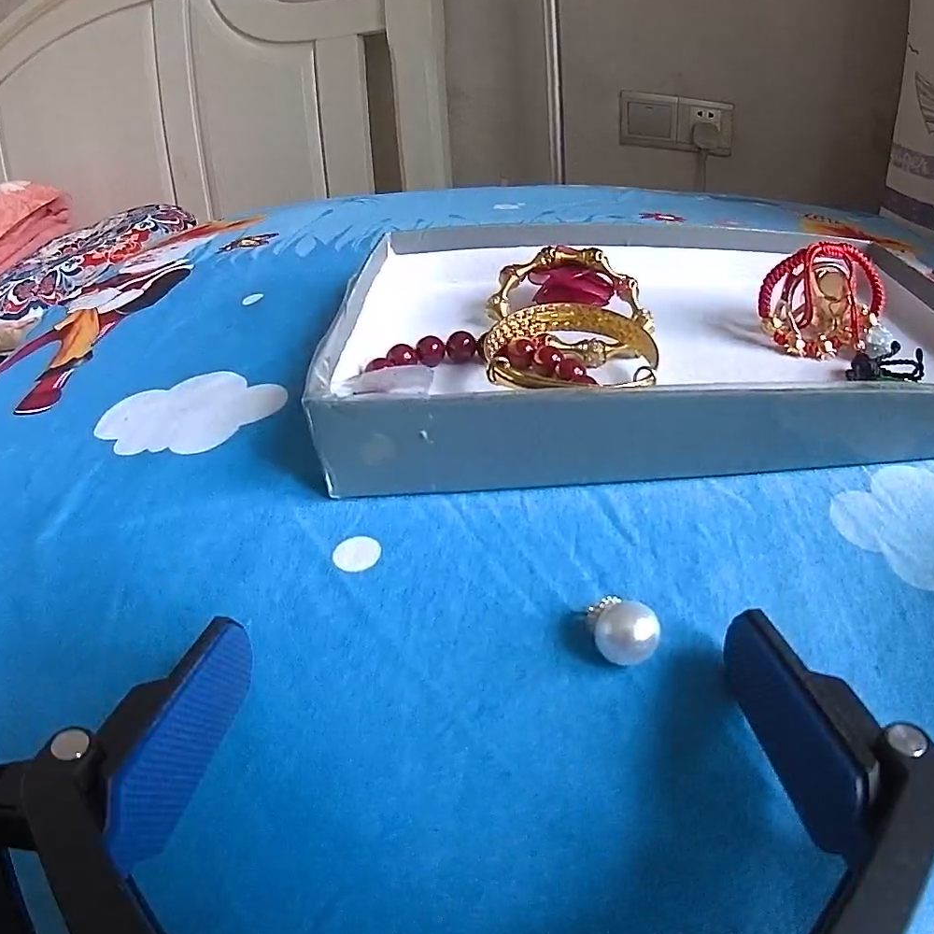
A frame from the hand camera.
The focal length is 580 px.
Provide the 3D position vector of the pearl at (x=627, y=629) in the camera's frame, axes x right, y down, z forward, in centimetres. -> 2.8, 3.3, 11.0
